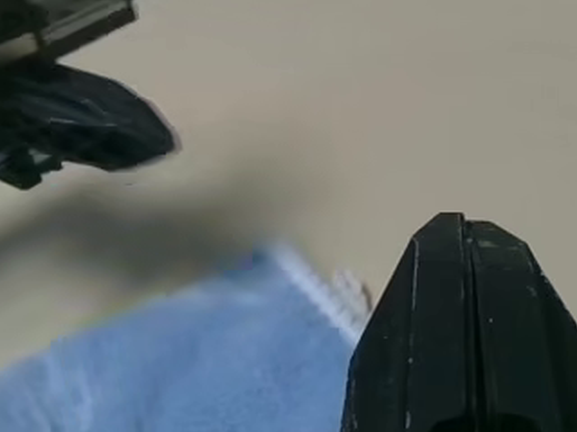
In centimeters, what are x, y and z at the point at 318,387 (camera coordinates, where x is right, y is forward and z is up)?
(1.0, 23.7, -5.6)

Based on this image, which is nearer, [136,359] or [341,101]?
[136,359]

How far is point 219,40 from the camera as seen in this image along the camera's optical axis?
1.800ft

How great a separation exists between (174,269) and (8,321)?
2.90 inches

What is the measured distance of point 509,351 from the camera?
0.08m

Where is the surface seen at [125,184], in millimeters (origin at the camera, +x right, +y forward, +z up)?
(-87, 399, 18)

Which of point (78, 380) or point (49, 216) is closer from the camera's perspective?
point (78, 380)

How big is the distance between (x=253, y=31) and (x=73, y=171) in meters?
0.20

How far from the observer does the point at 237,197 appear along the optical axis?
14.27 inches

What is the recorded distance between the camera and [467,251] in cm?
10.7

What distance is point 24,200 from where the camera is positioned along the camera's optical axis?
0.41m

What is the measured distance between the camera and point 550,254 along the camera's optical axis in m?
0.28

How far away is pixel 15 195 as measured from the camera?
419 millimetres

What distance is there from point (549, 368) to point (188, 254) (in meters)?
0.26

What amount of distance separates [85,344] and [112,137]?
0.10m

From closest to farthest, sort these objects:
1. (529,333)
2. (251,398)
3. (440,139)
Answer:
1. (529,333)
2. (251,398)
3. (440,139)

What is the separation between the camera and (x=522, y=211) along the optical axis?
11.79 inches

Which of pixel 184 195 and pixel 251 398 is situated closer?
pixel 251 398

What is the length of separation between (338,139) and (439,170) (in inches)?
2.64

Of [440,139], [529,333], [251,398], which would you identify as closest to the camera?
[529,333]

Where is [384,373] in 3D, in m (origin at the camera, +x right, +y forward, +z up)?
(0.012, 0.087, -0.019)

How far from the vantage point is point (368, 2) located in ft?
1.79

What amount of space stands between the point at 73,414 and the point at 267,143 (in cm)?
18.7
